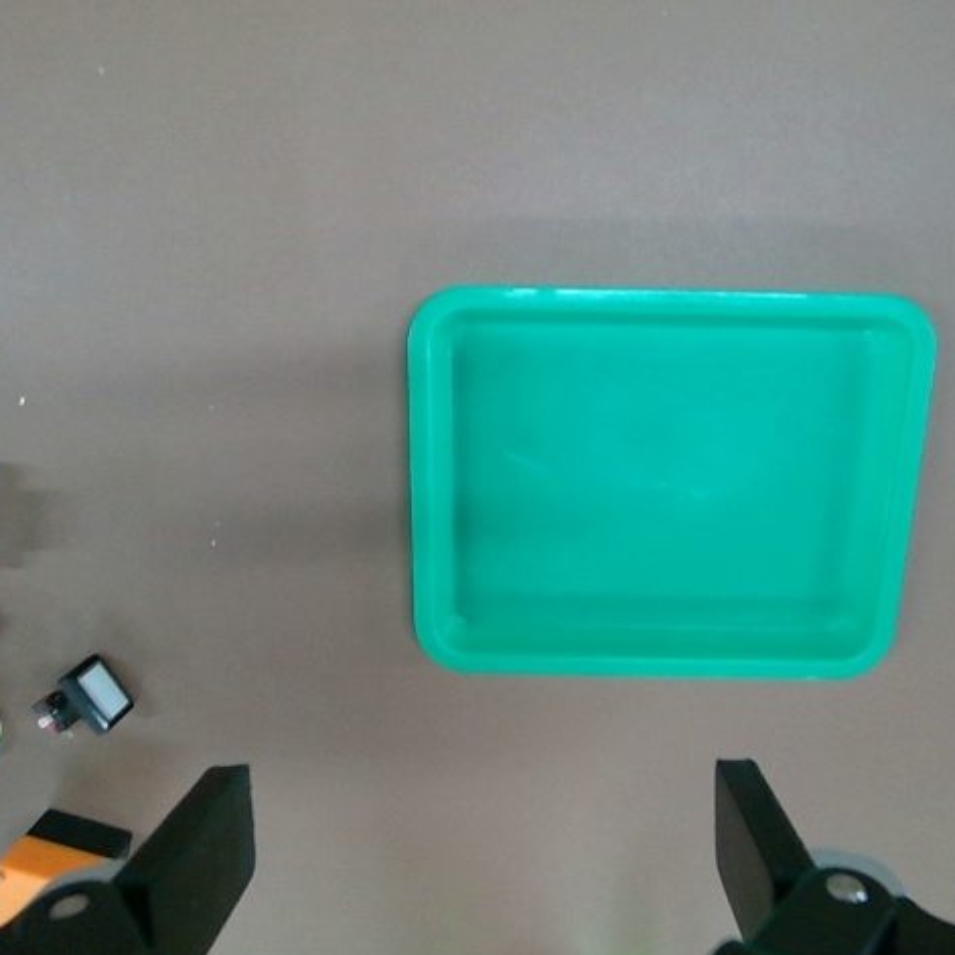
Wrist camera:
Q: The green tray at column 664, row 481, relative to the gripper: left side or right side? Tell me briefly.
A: Right for the green tray.
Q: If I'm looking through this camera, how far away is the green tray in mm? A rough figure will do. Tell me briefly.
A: 541 millimetres from the camera.
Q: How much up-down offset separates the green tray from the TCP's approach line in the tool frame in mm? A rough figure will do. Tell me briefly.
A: Looks like 21 millimetres up.
